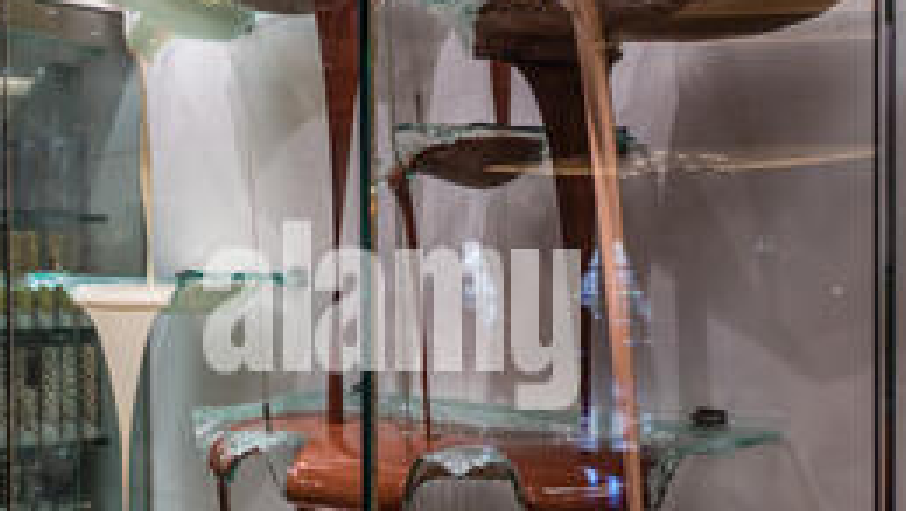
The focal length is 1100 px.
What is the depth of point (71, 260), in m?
1.94
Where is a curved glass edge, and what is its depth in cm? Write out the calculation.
Location: (473, 456)
Opposite edges: (194, 428), (774, 442)
Apparent span = √((774 − 194)² + (442 − 428)²) = 580 px
Physical span ≈ 76.0 cm
Depth = focal length × physical span / apparent span = 1100 × 76.0 / 580 = 144.1 cm
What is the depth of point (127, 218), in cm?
197.9
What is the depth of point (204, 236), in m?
1.97
